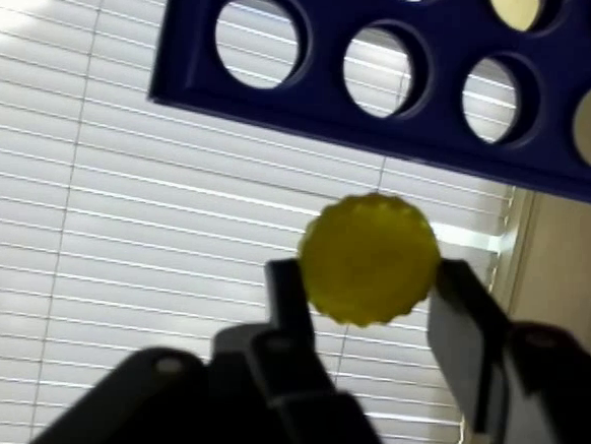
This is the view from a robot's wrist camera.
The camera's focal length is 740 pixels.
| required jaw opening for the yellow disc at 370,253 | 2.9 centimeters |
| the yellow disc at 370,253 distance from viewpoint | 15.6 centimeters |
